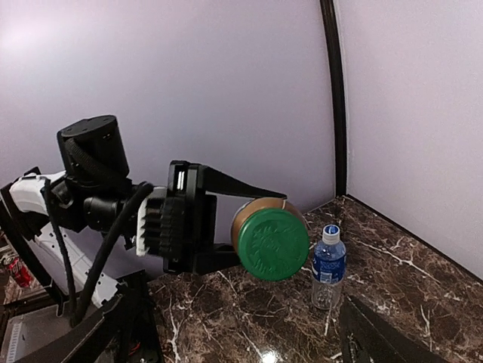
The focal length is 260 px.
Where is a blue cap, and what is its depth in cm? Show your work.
Location: (330, 233)
Endpoints: (331, 224), (331, 245)
Span in pixels = 245 − 224 = 21 px
Real span ≈ 3.6 cm
Distance from the camera = focal length × real span ÷ span in pixels = 260 × 3.6 ÷ 21 = 44.6 cm
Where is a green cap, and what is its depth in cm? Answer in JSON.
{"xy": [273, 243], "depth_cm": 13.2}
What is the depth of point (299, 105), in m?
0.71
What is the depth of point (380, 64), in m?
0.56
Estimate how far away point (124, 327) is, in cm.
8.4
